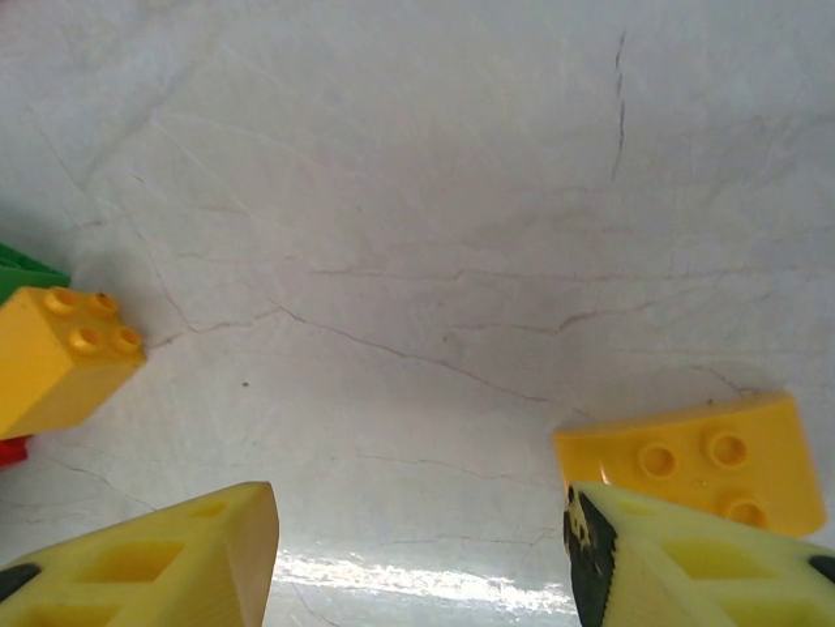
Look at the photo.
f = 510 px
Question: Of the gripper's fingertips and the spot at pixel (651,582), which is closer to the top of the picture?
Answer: the gripper's fingertips

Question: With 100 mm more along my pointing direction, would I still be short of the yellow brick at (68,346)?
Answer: no

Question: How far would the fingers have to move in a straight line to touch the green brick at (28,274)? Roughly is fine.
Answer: 164 mm

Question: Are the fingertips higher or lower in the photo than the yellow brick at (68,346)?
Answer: lower

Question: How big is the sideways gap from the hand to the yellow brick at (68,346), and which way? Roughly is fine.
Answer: left by 107 mm

